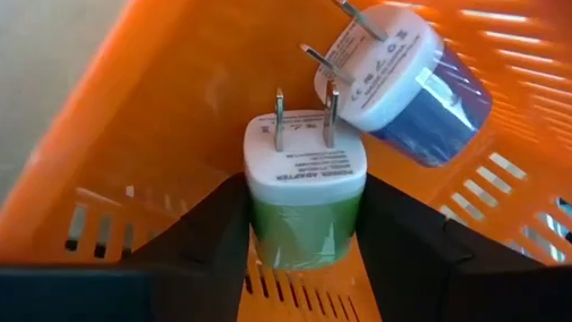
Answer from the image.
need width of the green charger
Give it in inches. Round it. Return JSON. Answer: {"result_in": 1}
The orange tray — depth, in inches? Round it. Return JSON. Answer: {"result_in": 4}
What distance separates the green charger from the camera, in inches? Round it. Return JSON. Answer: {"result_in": 3}
